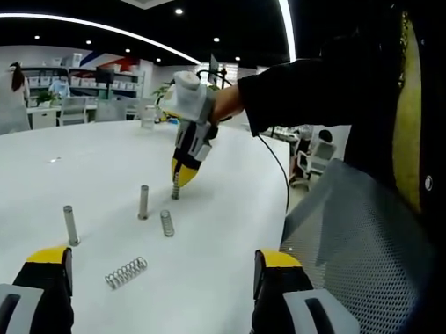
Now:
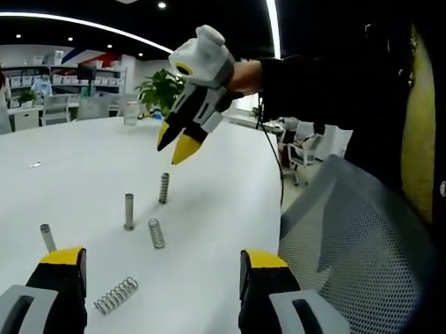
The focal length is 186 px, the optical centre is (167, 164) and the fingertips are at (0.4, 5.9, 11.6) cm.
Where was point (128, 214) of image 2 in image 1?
[143, 205]
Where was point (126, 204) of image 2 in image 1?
[141, 195]
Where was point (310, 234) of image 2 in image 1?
[311, 232]
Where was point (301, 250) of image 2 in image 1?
[301, 247]
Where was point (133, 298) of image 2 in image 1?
[142, 277]
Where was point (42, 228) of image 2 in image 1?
[65, 208]
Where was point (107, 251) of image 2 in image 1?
[121, 235]
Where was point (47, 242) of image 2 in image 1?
[67, 221]
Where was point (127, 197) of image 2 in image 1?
[143, 188]
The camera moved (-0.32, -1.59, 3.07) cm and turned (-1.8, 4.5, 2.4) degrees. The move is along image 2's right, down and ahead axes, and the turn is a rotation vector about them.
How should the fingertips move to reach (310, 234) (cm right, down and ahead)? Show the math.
In image 1: (311, 232)
Lens distortion: large, but it has little effect on this depth
Corrected for the turn = (311, 232) rotated by (1.8, -4.5, -2.4) degrees = (290, 217)
Parallax in x = 290 - 310 = -20 px
Pixels from centre = 290 - 167 = 123 px
Depth = (focal length · move right - pixels from centre · move ahead) / parallax = (186 · (-0.32) - 123 · 3.07) / (-20) = (-59.52 - 377.61) / (-20) = -437.13 / (-20) = 21.9 cm
Right of the camera ≈ 23.3 cm
Down from the camera ≈ 11.2 cm
From the fingertips = (right, down, depth) - fingertips = (23.3, 11.2, 21.9) - (0.4, 5.9, 11.6) = (22.9, 5.3, 10.3) cm
Between the fingers? no
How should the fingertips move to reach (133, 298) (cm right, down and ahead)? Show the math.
In image 1: (142, 277)
Lens distortion: too large to triangulate
Depth by eye ≈ 15.6 cm
Right of the camera ≈ -3.5 cm
Down from the camera ≈ 14.1 cm
From the fingertips = (right, down, depth) - fingertips = (-3.5, 14.1, 15.6) - (0.4, 5.9, 11.6) = (-3.9, 8.2, 4.0) cm
Between the fingers? no
